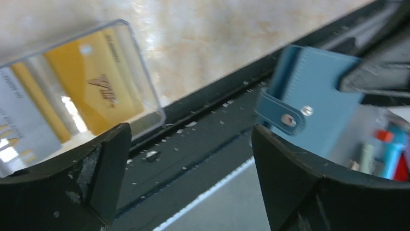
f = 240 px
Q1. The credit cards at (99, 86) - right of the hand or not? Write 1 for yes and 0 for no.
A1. 0

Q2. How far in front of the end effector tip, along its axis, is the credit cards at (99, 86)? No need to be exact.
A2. roughly 6 centimeters

